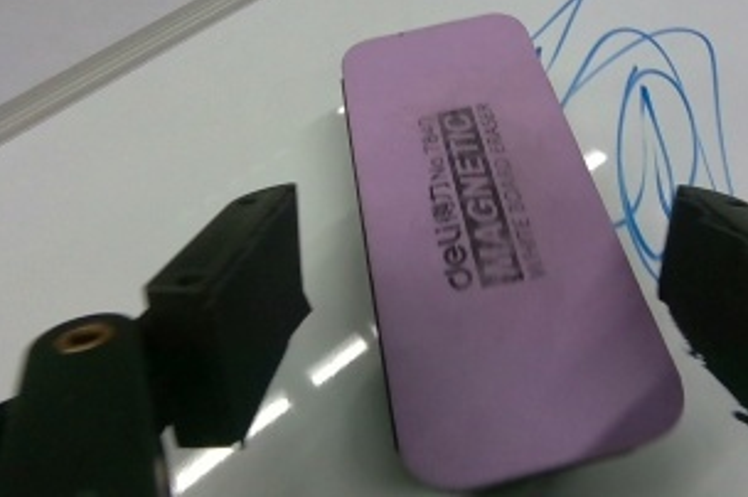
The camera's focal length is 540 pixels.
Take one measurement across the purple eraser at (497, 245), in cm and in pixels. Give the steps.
Real size ≈ 5.0 cm
Edge pixels: (371, 277), (605, 219)
Size in pixels = √((605 - 371)² + (277 - 219)²) = 241 px
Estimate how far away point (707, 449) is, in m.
0.11
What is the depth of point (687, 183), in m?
0.14
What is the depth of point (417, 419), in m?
0.09
